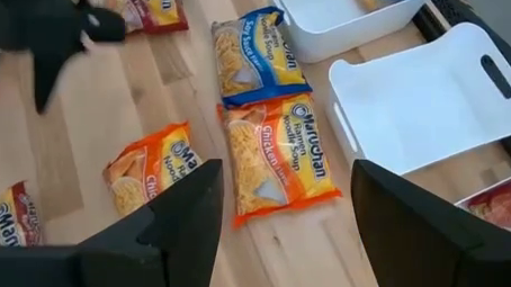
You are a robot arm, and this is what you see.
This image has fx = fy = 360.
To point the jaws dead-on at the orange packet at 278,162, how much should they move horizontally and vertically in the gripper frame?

right: 0.5 in, down: 5.3 in

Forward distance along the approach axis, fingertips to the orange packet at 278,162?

10.3 in

